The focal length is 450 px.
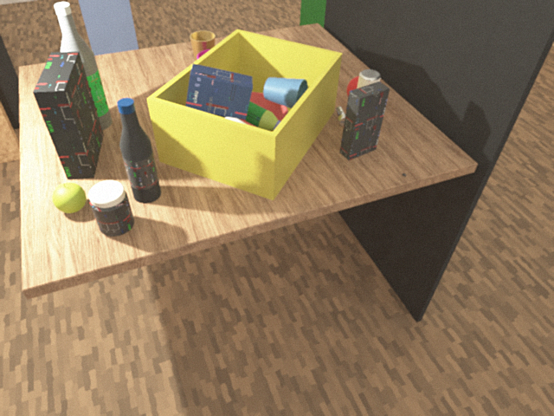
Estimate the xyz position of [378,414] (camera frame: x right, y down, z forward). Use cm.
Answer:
(31.4, 63.8, 138.1)

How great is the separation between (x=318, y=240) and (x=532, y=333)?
0.85 m

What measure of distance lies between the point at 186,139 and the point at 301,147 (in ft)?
0.88

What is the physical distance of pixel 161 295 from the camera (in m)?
1.67

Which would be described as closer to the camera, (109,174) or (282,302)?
(109,174)

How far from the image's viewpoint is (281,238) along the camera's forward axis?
188.5 centimetres

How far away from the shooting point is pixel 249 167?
94.7 centimetres

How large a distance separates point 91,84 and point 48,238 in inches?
15.57

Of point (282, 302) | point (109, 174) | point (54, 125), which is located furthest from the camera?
point (282, 302)

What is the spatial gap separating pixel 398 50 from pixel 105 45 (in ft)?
5.30

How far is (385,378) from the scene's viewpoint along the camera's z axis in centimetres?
146.5

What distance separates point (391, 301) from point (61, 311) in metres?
1.21

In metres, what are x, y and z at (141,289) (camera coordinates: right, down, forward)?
(-0.510, 0.308, 1.683)

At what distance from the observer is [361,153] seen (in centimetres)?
109.8

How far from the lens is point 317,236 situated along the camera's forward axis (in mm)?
1901

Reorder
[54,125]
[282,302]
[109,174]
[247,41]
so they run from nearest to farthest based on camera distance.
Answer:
[54,125] → [109,174] → [247,41] → [282,302]

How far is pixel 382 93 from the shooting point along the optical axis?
99.7 centimetres

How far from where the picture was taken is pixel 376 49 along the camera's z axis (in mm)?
1421

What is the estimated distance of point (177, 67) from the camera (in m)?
1.40

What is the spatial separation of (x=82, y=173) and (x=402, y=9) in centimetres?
96.1

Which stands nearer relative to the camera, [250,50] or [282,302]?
[250,50]

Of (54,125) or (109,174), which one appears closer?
(54,125)

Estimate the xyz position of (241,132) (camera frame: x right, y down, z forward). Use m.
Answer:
(-0.072, -0.151, 0.892)
